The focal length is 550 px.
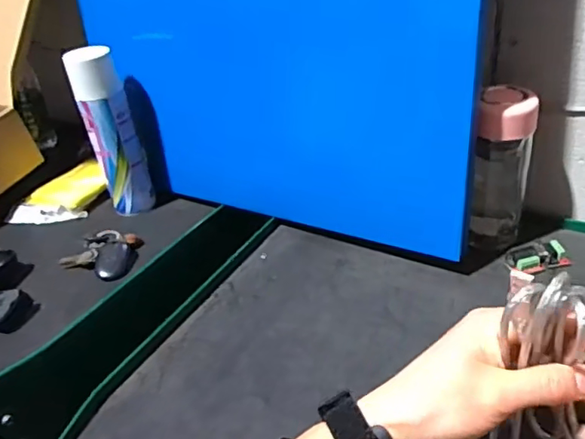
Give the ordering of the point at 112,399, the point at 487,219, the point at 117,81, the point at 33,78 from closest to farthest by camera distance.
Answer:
the point at 112,399, the point at 487,219, the point at 117,81, the point at 33,78

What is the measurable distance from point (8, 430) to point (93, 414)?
0.110 meters

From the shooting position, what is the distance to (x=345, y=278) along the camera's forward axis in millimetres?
559

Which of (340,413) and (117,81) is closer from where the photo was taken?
(340,413)

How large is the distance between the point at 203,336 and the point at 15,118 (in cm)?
42.4

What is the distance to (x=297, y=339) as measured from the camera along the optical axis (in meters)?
0.489

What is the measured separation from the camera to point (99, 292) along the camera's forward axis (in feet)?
1.980

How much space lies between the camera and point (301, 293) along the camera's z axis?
0.548 metres

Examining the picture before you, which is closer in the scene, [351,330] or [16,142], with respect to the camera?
[351,330]

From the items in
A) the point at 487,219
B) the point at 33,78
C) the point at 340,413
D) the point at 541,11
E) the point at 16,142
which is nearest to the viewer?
the point at 340,413

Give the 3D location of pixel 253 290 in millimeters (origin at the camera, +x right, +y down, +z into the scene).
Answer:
(-38, 72, 557)

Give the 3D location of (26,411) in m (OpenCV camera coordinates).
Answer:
(-0.237, 0.173, 0.506)

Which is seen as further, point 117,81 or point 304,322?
point 117,81

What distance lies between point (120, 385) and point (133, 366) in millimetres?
21

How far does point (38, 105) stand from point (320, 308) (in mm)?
568

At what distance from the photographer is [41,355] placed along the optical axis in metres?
0.511

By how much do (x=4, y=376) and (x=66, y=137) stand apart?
0.477 meters

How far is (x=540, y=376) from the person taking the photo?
27.7 cm

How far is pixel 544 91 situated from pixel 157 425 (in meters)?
0.467

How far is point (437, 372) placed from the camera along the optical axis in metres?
0.292

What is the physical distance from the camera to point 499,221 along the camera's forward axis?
0.559 metres

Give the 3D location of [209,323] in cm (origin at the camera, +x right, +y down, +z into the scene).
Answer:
(-7.7, 9.8, 52.1)

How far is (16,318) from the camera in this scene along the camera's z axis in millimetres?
561
